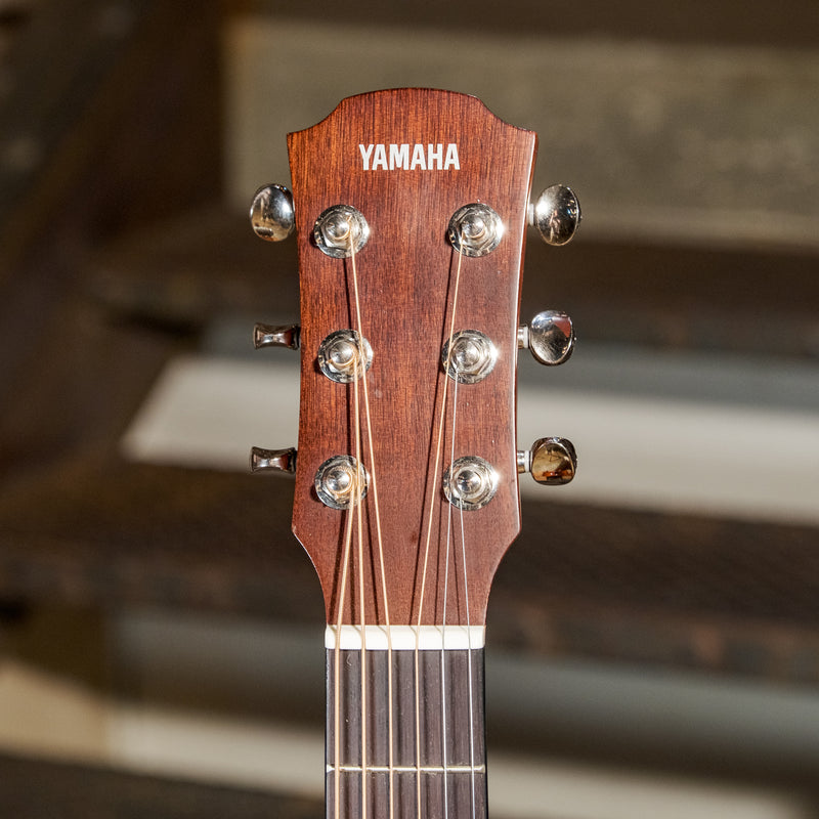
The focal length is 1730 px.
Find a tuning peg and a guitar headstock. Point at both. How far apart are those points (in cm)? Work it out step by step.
Tuning peg: pixel (556, 214), depth ≈ 46.1 cm
Guitar headstock: pixel (411, 351), depth ≈ 47.6 cm
Gap across the image ≈ 5.3 cm
Depth gap = 47.6 − 46.1 = 1.5 cm
Total distance = √(gap across the image² + depth gap²) = √(5.3² + 1.5²) = 5.5 cm
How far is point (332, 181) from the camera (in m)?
0.472
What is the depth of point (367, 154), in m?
0.471
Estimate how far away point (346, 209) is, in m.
0.471
